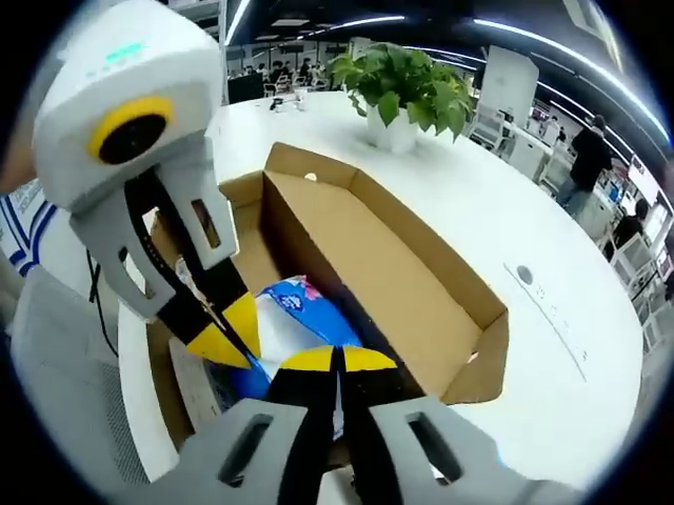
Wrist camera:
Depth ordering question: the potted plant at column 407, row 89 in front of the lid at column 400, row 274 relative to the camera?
no

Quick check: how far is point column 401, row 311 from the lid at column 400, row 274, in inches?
approximately 2.3 in

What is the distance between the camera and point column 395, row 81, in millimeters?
approximately 364 mm

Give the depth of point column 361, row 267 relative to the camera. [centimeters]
approximately 18.2 cm

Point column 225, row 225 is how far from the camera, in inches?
approximately 4.1 in

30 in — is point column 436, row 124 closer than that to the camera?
yes

